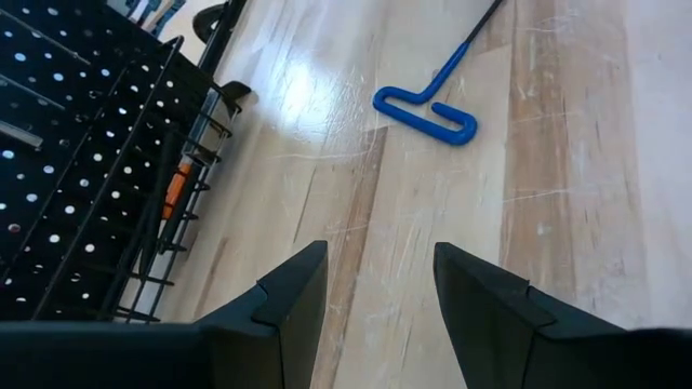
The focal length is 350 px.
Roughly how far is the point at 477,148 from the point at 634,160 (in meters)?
0.06

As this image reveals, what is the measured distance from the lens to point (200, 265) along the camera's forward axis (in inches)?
11.26

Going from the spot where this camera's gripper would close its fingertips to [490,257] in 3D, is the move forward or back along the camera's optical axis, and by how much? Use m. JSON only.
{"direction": "forward", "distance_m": 0.028}

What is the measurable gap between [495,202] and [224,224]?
217 millimetres

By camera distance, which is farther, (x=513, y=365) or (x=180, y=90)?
(x=180, y=90)

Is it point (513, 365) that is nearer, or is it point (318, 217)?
point (513, 365)

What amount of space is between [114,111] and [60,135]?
0.05 meters

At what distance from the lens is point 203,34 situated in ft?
1.76

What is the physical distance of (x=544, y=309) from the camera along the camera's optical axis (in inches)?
2.50

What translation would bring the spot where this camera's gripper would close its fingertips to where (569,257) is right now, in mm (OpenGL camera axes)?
(66, -2, -11)

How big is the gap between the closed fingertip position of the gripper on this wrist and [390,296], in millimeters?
57

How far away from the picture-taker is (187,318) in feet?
0.87

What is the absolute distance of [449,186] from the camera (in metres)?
0.16

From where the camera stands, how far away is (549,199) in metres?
0.13

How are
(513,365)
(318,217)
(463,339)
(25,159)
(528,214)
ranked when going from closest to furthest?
1. (513,365)
2. (463,339)
3. (528,214)
4. (318,217)
5. (25,159)

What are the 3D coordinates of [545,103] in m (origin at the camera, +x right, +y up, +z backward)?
(0.084, 0.041, -0.149)

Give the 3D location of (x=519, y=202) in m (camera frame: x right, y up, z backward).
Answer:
(0.068, -0.002, -0.139)

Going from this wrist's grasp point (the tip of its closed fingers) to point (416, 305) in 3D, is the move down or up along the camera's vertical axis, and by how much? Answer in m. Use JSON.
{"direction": "down", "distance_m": 0.027}

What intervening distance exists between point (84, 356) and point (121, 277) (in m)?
0.33

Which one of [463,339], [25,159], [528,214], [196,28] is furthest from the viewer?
[196,28]

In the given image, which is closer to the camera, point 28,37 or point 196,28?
point 28,37

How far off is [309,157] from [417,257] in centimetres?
12.1

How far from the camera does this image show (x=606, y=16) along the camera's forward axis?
148mm

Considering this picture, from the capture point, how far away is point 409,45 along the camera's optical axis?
22.7 centimetres

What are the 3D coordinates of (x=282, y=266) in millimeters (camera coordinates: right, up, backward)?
(-16, -17, -86)

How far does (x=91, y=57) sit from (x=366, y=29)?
9.87 inches

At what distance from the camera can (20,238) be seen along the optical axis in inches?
10.61
